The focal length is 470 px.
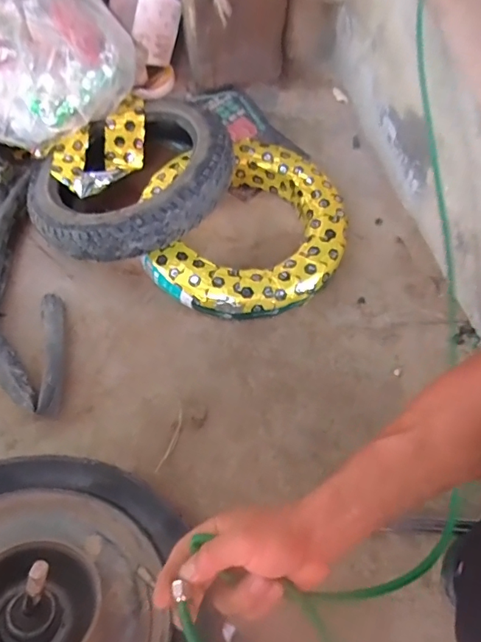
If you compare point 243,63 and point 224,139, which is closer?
point 224,139

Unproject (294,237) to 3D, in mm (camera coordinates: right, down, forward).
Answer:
(105, -161, 896)

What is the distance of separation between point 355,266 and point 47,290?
556 millimetres

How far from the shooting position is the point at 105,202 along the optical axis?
3.025ft

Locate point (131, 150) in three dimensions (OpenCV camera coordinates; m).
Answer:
(-0.213, -0.335, 0.913)

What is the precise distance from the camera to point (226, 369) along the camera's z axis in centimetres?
74.0

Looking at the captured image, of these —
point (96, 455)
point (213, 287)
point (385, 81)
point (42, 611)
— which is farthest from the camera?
point (385, 81)

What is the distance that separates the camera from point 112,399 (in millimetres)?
705

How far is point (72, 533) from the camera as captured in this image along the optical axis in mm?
528

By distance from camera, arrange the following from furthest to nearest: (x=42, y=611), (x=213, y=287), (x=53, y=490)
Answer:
(x=213, y=287)
(x=53, y=490)
(x=42, y=611)

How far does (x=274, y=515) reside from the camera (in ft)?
1.260

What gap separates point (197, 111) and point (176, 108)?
49 millimetres

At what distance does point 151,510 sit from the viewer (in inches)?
22.35

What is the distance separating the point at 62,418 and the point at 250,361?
0.296 metres

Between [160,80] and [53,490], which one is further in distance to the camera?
[160,80]

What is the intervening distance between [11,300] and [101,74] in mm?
428

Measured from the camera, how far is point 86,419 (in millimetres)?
682

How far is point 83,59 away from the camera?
30.98 inches

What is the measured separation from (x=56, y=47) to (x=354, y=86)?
643mm

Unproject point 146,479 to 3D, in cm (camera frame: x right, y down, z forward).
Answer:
(-13.1, 22.0, 64.8)

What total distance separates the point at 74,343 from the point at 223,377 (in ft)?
0.838

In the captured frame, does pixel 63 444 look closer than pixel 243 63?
Yes

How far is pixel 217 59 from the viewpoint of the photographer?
1.040 metres
